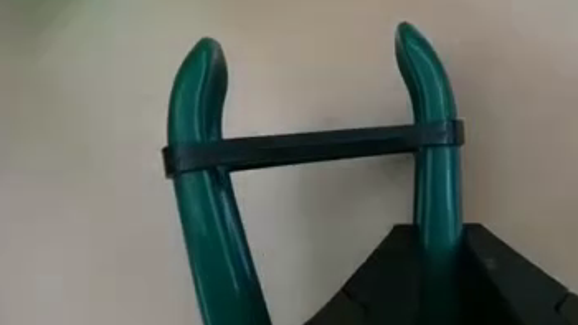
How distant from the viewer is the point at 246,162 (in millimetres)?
95

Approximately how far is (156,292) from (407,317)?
0.297 ft

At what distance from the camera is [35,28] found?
0.574ft

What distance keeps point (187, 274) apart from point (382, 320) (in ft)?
0.27

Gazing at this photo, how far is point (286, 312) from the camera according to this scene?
0.410ft

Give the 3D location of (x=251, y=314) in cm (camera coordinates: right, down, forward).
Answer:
(-0.6, 2.5, 9.0)

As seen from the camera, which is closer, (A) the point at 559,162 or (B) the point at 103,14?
(A) the point at 559,162

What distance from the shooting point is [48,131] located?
0.546ft

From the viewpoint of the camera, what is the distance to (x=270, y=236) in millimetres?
130

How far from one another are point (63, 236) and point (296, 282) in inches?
2.79

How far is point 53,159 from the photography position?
0.538 ft

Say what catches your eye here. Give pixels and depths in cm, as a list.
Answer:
- shears [314,183]: 12.6 cm

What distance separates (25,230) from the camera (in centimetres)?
16.5

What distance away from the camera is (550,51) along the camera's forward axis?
0.10m

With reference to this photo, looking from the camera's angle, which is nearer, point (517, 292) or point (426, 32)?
point (517, 292)

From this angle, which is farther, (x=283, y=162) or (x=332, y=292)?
(x=332, y=292)

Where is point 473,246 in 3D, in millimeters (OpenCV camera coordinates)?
(32, 15, 89)
